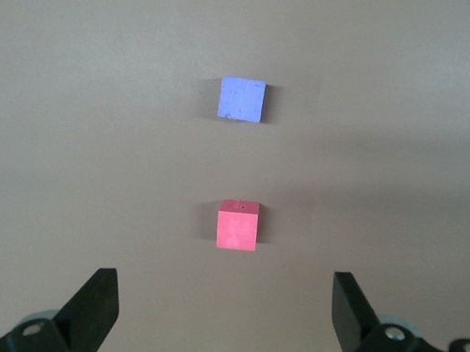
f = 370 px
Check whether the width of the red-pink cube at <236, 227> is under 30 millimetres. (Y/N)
N.
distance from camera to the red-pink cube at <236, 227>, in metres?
0.550 metres.
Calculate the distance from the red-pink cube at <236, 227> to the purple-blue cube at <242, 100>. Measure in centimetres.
18.9 centimetres.
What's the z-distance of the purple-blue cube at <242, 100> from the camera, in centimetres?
51.9 centimetres.
